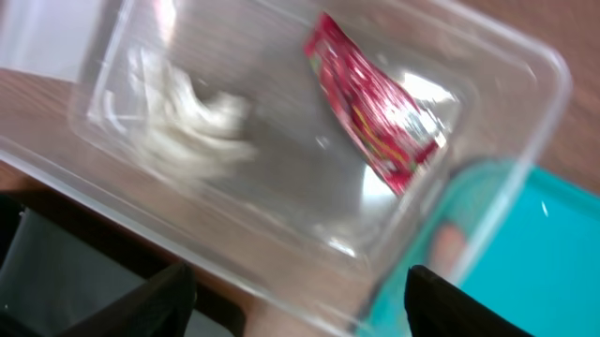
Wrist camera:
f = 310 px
Quick check: fingertips to the red wrapper located at (392, 130), along the approach axis, how far (cm)? Just the number. 16.0
Gripper needs to go left or right to reach the red wrapper located at (392, 130)? right
